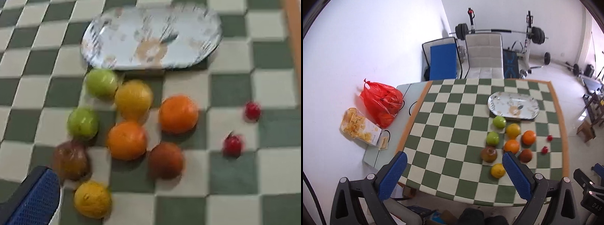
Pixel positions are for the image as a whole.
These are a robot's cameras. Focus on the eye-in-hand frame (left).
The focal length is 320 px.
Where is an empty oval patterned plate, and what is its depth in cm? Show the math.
Position in the image: (151, 37)
Edges: (81, 41), (221, 34)
Size in pixels = sqrt((221 - 81)^2 + (41 - 34)^2) = 140 px
Real size: about 28.0 cm
Distance = focal length * real size / size in pixels = 320 * 28.0 / 140 = 64.0 cm
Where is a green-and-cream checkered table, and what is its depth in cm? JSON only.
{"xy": [246, 223], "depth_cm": 43.7}
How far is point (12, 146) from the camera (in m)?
0.53
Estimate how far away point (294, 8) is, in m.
0.66
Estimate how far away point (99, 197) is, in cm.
43.1
